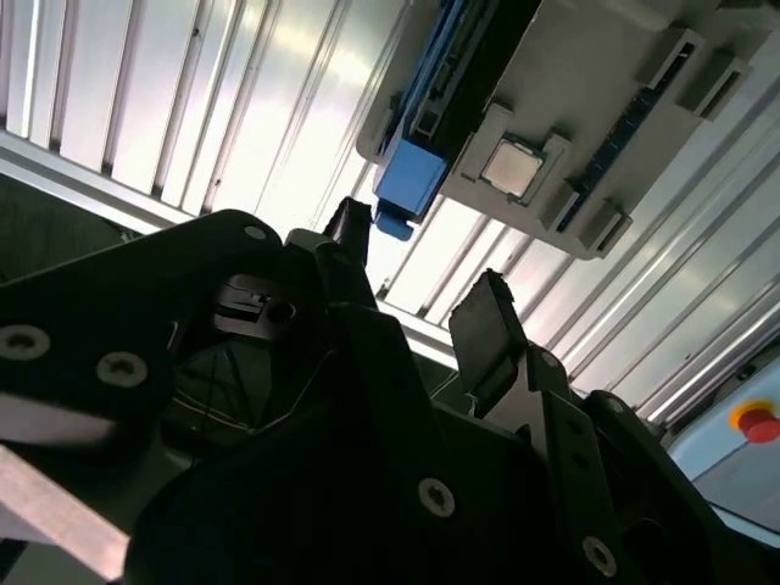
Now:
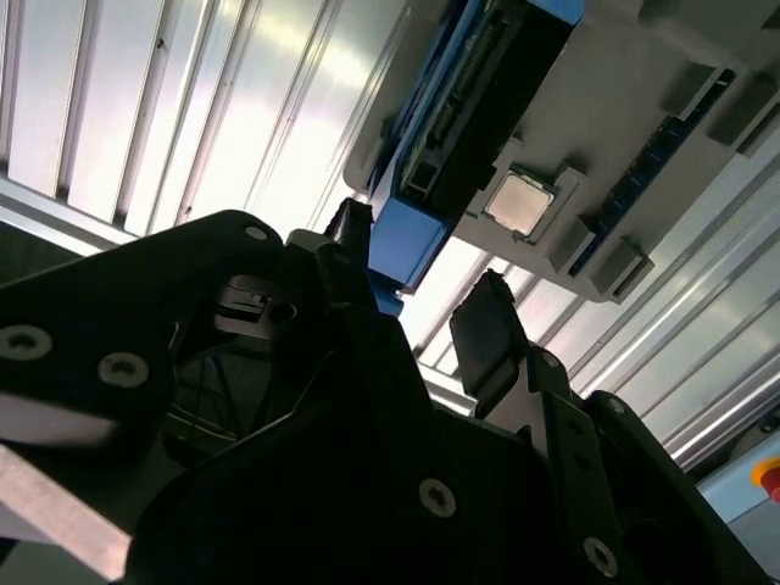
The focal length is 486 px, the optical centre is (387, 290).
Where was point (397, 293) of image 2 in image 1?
[407, 222]
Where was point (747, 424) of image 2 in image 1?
[725, 377]
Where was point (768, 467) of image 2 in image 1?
[744, 410]
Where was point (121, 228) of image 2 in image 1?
[158, 199]
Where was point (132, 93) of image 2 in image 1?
[170, 77]
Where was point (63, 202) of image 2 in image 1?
[108, 177]
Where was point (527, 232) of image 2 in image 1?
[519, 194]
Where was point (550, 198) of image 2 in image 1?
[539, 162]
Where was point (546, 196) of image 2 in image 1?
[536, 161]
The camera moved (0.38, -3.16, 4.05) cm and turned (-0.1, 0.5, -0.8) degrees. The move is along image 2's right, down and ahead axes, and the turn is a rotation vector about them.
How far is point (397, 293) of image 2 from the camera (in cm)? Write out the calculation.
In image 1: (407, 222)
Lens distortion: small
Corrected for the turn = (407, 222) rotated by (0.1, -0.5, 0.8) degrees = (404, 221)
Parallax in y = 221 - 293 = -72 px
Pixels from centre = 221 - 290 = -69 px
Depth = (focal length * move down - pixels from centre * move ahead) / parallax = (486 * (-3.16) - (-69) * 4.05) / (-72) = (-1535.76 - (-279.45)) / (-72) = -1256.31 / (-72) = 17.4 cm
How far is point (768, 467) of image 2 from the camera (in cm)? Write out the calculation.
In image 1: (744, 410)
Lens distortion: small
Corrected for the turn = (744, 410) rotated by (0.1, -0.5, 0.8) degrees = (736, 413)
Parallax in y = 413 - 467 = -54 px
Pixels from centre = 413 - 290 = 123 px
Depth = (focal length * move down - pixels from centre * move ahead) / parallax = (486 * (-3.16) - 123 * 4.05) / (-54) = (-1535.76 - 498.15) / (-54) = -2033.91 / (-54) = 37.7 cm
